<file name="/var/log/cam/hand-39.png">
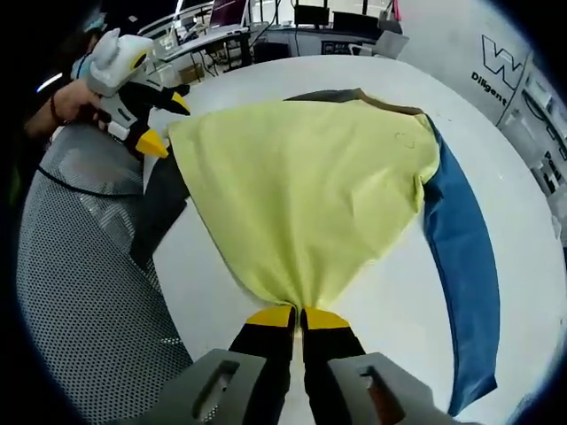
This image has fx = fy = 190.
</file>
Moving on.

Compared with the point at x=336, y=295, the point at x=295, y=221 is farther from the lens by 1 inch.
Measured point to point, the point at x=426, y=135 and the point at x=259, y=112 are 10 inches apart.
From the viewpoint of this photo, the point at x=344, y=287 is 5 inches away.
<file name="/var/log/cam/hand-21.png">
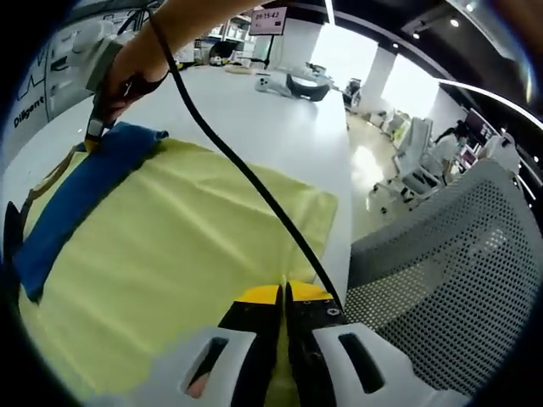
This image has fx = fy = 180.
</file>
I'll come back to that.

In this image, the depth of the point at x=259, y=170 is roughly 8 inches.
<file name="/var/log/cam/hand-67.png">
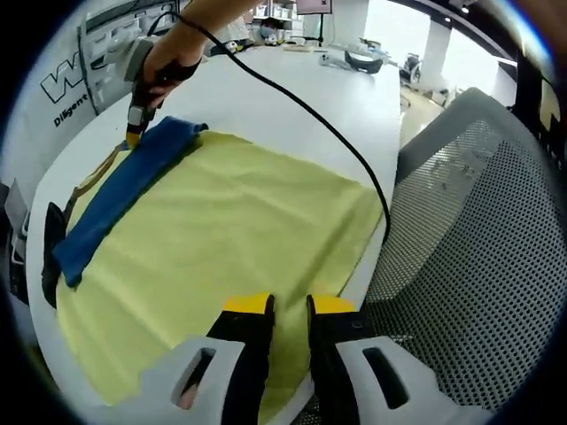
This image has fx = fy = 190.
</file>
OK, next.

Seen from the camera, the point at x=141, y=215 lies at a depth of 6 inches.
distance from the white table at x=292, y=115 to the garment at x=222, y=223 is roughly 8 inches
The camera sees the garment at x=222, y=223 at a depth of 6 inches.
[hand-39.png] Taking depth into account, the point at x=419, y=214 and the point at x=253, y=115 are 9 inches apart.
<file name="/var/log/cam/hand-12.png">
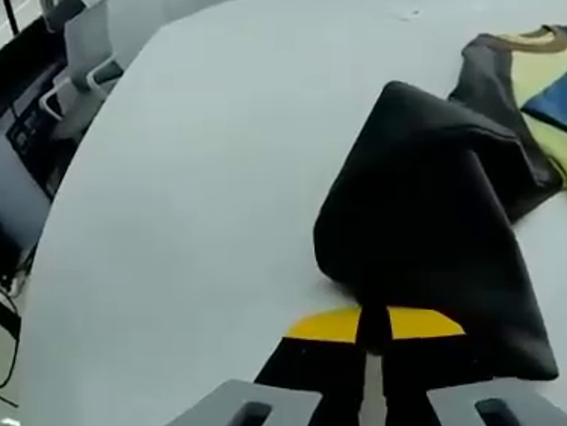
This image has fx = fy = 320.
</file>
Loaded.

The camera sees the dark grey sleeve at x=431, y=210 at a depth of 4 inches.
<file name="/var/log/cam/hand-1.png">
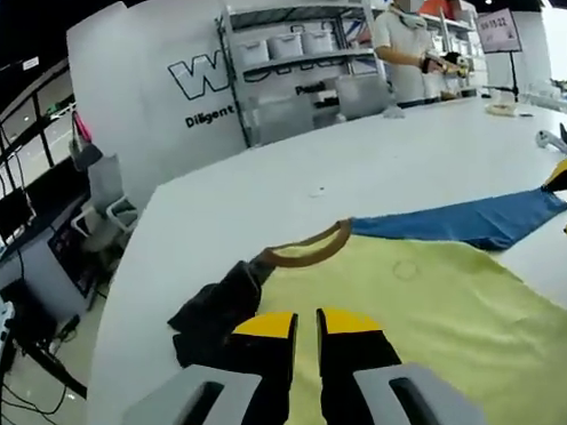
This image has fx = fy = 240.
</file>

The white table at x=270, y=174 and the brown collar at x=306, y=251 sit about 15 inches from each other.
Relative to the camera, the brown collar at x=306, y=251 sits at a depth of 13 inches.
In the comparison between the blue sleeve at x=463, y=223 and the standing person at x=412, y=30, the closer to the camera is the blue sleeve.
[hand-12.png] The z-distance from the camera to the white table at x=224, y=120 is 11 inches.
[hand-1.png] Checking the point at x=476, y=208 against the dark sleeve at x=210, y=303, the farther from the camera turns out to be the point at x=476, y=208.
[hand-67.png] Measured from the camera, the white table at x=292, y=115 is 11 inches away.
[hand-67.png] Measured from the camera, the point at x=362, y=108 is 12 inches away.
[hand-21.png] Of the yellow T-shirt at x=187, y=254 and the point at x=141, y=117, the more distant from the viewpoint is the point at x=141, y=117.
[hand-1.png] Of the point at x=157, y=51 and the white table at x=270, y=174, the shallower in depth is the white table at x=270, y=174.
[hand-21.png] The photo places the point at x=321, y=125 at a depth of 16 inches.
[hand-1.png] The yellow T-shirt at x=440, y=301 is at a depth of 8 inches.
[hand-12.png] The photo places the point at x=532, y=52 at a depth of 8 inches.
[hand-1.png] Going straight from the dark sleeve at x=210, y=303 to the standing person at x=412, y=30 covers 68 inches.
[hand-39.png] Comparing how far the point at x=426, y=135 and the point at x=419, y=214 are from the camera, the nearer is the point at x=419, y=214.
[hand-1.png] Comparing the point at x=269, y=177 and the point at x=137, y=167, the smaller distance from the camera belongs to the point at x=269, y=177.
